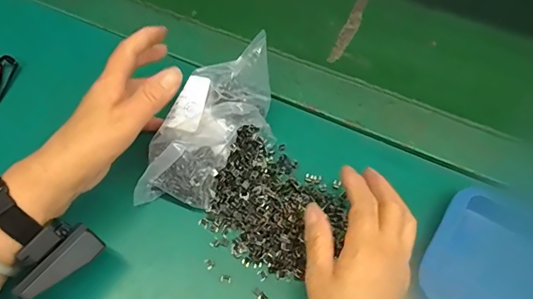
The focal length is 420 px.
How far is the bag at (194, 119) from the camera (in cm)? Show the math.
Edge pixels: (264, 30), (167, 194)
Real size ≈ 17.1 cm
Apparent size = √((264 - 167)² + (194 - 30)²) = 191 px
Distance = focal length · real size / apparent size = 420 · 17.1 / 191 = 37.6 cm
